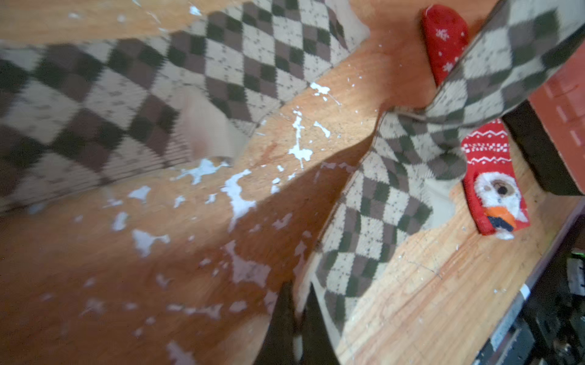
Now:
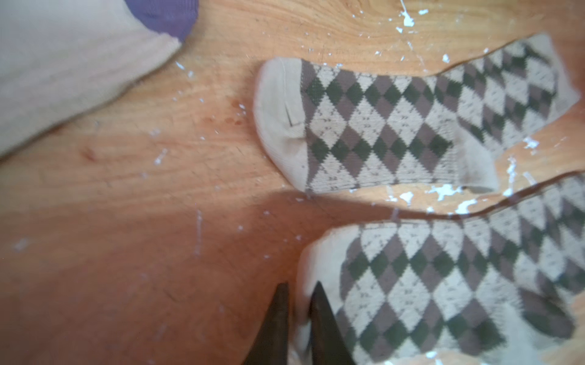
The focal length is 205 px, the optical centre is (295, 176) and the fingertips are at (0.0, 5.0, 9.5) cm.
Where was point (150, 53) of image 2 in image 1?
out of view
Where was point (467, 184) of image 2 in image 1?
[205, 157]
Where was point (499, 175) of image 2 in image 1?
[281, 133]
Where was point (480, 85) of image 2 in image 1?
[234, 35]
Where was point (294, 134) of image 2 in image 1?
out of view
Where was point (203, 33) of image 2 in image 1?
out of view
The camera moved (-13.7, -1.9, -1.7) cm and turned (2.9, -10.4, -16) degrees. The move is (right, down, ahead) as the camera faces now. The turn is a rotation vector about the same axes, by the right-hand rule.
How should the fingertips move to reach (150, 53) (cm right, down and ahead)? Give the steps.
Same point in image 1: out of view, so can't triangulate
Depth ≈ 10.8 cm
Right of the camera ≈ -7.7 cm
Down from the camera ≈ -6.1 cm
Offset = (right, down, depth) - fingertips = (-7.7, -6.1, 10.8) - (0.0, 5.0, 9.5) = (-7.7, -11.1, 1.3) cm
Between the fingers? no
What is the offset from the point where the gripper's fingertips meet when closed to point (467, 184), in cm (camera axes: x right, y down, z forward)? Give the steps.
Same point in image 1: (205, 157)
Lens distortion: small
With the camera's turn undone = (205, 157) rotated by (-2.9, 10.4, 16) degrees = (253, 151)
Shift in x = 253 - 467 = -214 px
Pixels from centre = 253 - 295 = -42 px
Depth = (focal length * move right - pixels from centre * move ahead) / shift = (205 * (-13.7) - (-42) * (-1.7)) / (-214) = (-2808.5 - 71.4) / (-214) = -2879.9 / (-214) = 13.5 cm
Right of the camera = (x - centre x) * depth / focal length = (467 - 295) * 13.5 / 205 = 11.3 cm
Down from the camera = (y - centre y) * depth / focal length = (184 - 176) * 13.5 / 205 = 0.5 cm
Offset = (right, down, depth) - fingertips = (11.3, 0.5, 13.5) - (0.0, 5.0, 9.5) = (11.3, -4.5, 4.0) cm
Between the fingers? no
